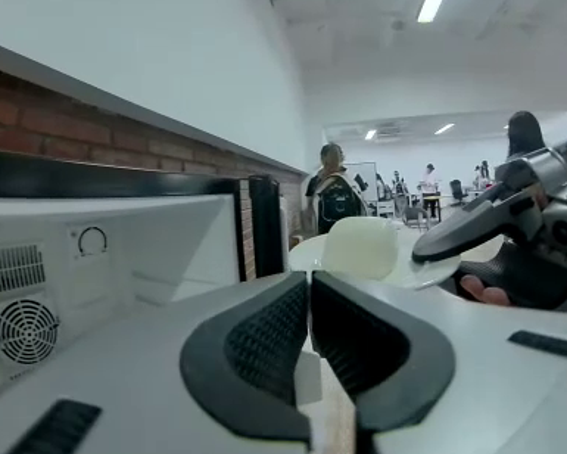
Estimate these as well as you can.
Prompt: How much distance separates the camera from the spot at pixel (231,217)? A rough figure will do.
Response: 0.3 m

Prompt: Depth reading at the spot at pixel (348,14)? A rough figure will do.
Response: 1.5 m

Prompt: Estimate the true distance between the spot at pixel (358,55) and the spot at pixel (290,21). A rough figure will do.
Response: 1.2 m

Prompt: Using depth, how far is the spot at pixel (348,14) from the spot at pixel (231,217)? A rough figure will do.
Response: 2.6 m

